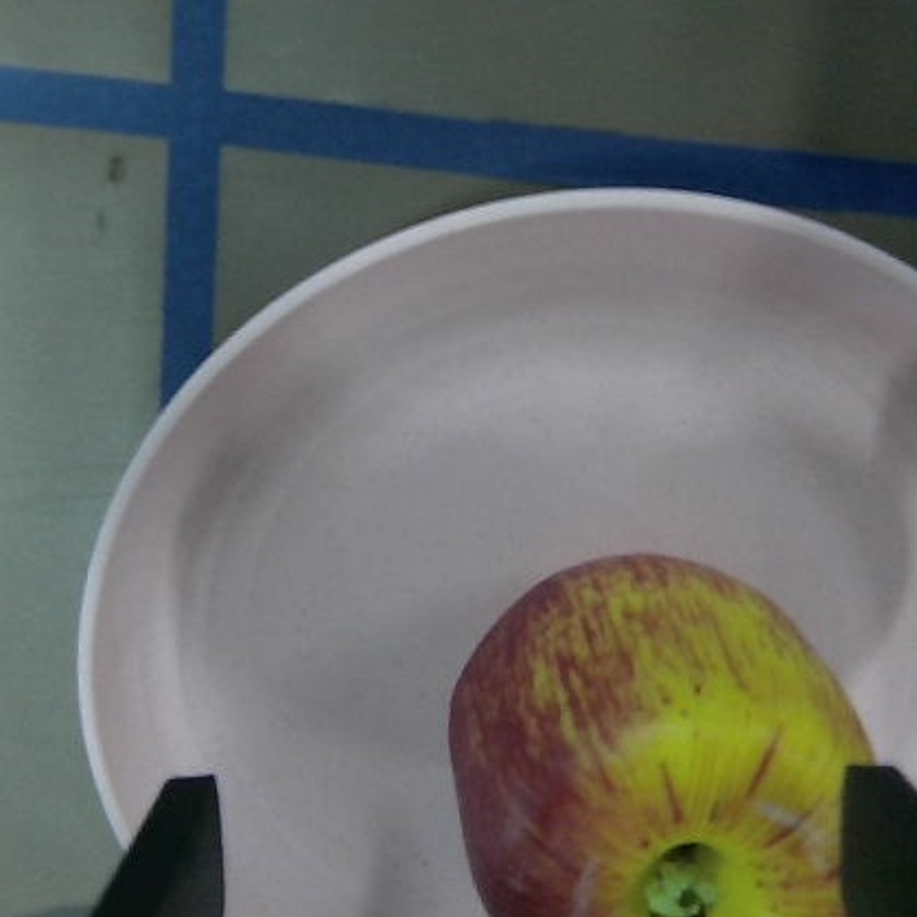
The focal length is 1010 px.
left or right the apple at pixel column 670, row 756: right
